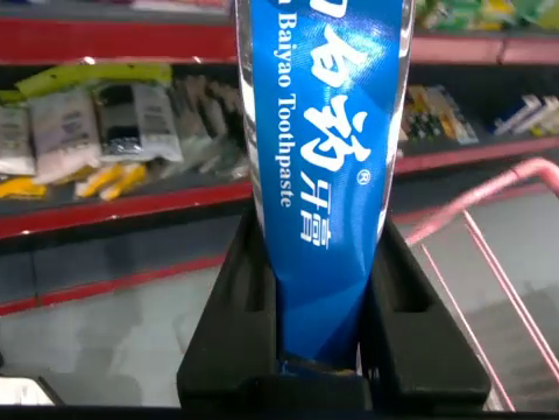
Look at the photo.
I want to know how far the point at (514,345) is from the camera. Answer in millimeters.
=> 1552 millimeters
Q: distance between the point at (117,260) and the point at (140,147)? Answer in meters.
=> 0.505 meters
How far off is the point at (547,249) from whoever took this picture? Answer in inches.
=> 70.5 inches
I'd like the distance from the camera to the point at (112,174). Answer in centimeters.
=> 71.9 centimeters
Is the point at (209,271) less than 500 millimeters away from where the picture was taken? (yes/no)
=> No
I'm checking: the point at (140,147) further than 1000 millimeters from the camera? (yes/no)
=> No
